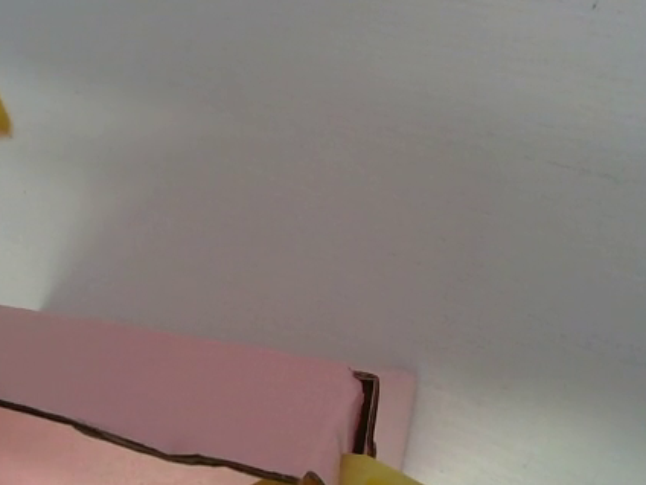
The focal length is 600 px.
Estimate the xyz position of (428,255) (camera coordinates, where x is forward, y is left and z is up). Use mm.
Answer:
(205, -36, -5)

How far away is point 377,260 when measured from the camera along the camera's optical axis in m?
0.21

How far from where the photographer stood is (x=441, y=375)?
0.639 feet

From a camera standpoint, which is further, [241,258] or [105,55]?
[105,55]

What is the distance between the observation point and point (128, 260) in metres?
0.23

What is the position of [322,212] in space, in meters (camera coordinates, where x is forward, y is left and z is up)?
(0.218, 0.000, 0.011)

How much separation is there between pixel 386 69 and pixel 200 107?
76 millimetres

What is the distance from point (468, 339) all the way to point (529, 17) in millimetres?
119

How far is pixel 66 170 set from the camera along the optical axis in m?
0.25

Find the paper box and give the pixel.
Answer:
(137, 412)

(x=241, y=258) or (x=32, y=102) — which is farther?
(x=32, y=102)

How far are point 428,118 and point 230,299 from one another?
0.321 feet

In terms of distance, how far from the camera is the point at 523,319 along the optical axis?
0.19 m

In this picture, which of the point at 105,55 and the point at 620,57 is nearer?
the point at 620,57

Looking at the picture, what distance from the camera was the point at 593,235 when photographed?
0.19 m

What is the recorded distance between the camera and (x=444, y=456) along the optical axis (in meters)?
0.19

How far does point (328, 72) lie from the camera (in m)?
0.23

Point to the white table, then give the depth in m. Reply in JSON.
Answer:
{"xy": [515, 124], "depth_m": 0.210}

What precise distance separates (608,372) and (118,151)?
7.86 inches
